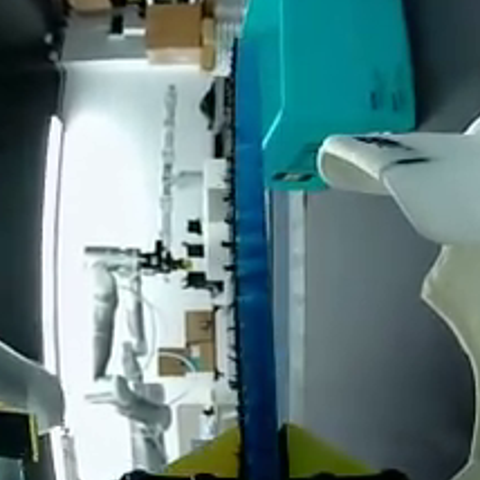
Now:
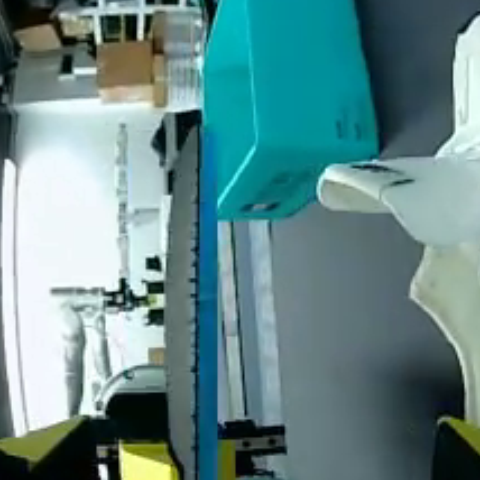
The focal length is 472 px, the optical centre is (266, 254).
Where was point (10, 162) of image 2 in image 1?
[56, 119]
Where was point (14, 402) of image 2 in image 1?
[48, 359]
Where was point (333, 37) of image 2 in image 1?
[372, 1]
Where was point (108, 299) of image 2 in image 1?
[143, 260]
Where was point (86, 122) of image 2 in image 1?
[134, 82]
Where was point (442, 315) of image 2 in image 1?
[458, 321]
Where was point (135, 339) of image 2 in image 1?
[171, 302]
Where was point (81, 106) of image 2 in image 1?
[130, 66]
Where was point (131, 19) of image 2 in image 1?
out of view
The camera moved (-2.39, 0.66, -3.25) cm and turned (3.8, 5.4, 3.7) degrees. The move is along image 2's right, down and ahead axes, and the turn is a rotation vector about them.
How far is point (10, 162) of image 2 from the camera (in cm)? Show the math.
Match in image 1: (56, 119)
Lens distortion: too large to triangulate
Depth by eye: about 437.4 cm
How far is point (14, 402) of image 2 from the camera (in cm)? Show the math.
Match in image 1: (48, 359)
Lens distortion: too large to triangulate
Depth by eye: about 413.5 cm
